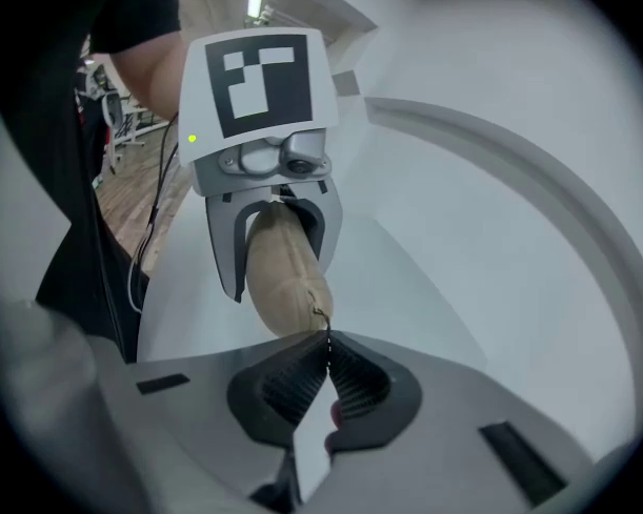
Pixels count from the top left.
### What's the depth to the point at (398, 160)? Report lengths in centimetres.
Roughly 85.1 centimetres.

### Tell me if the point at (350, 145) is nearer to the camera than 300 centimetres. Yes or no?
Yes.

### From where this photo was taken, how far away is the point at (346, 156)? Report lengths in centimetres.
Roughly 122.0 centimetres.

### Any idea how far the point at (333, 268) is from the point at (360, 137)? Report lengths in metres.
Roughly 1.252 metres.

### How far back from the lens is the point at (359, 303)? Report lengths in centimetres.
Roughly 41.2 centimetres.

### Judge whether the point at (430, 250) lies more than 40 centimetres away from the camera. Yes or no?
Yes.

